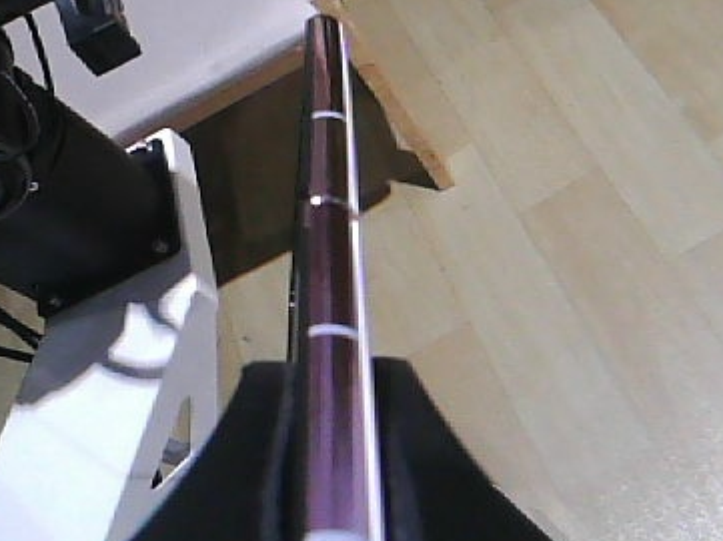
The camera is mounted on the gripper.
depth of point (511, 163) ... 1.40 m
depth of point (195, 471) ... 0.09 m
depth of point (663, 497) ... 1.14 m
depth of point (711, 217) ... 1.25 m
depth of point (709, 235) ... 1.24 m
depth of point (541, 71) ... 1.44 m
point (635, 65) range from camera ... 1.38 m
